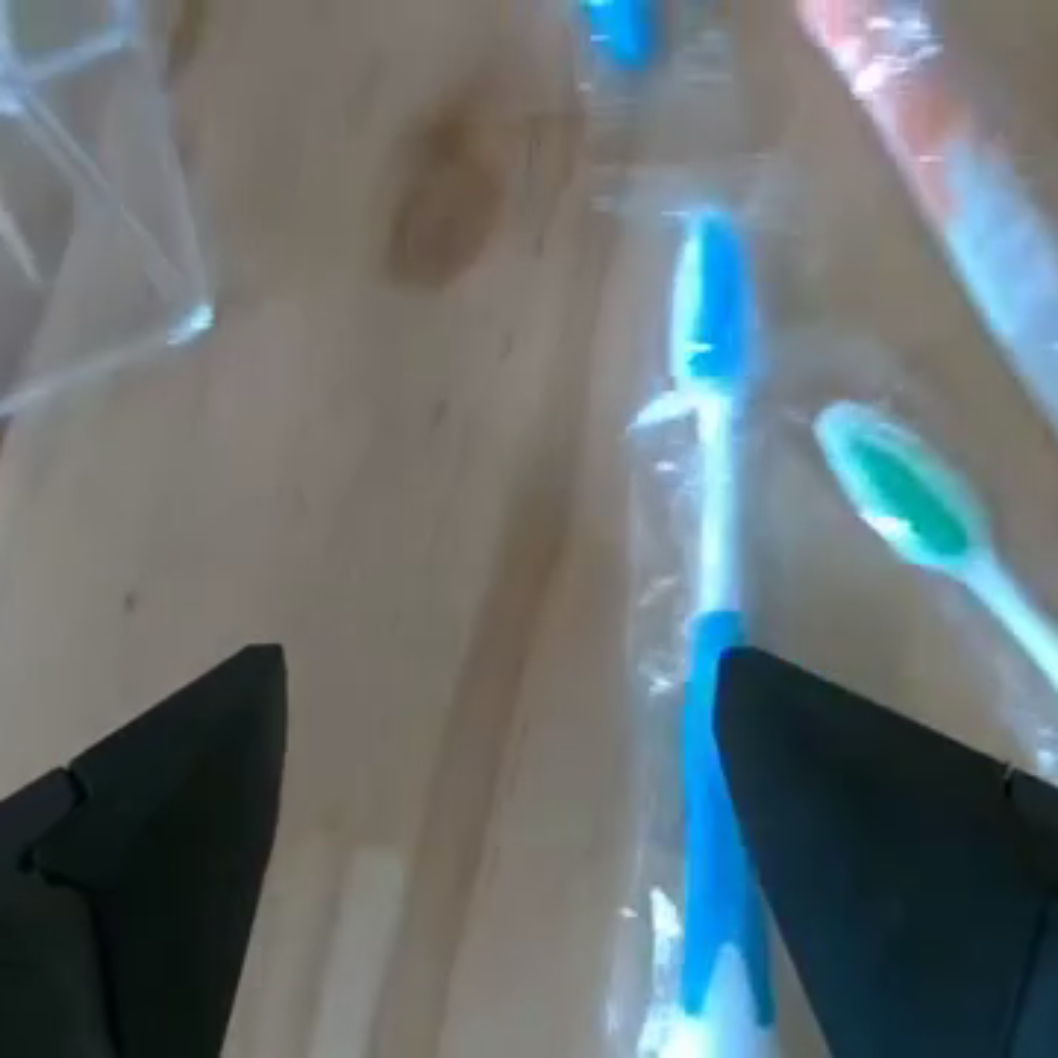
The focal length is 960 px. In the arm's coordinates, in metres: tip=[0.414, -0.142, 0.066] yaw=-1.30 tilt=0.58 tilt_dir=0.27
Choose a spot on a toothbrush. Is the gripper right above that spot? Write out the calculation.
Toothbrush: pixel (909, 495)
Spot straight below the gripper: (471, 720)
Error right in the image: about 0.066 m
Error up in the image: about 0.033 m
Image right, in the arm's axes = (cos(yaw), sin(yaw)) = (cos(-1.30), sin(-1.30)) = (0.267, -0.964)
Image up, in the arm's axes = (-sin(yaw), cos(yaw)) = (0.964, 0.267)
Move = error right * image right + error up * image up = 0.066 * (0.267, -0.964) + 0.033 * (0.964, 0.267) = (0.049, -0.055) m
Goal = tip + move = (0.414, -0.142) + (0.049, -0.055) = (0.463, -0.197) m
Length of the move = sqrt(0.049^2 + (-0.055)^2) = 0.074 m
Lined up (within 0.02 m)? 0.074 >= 0.02, so no
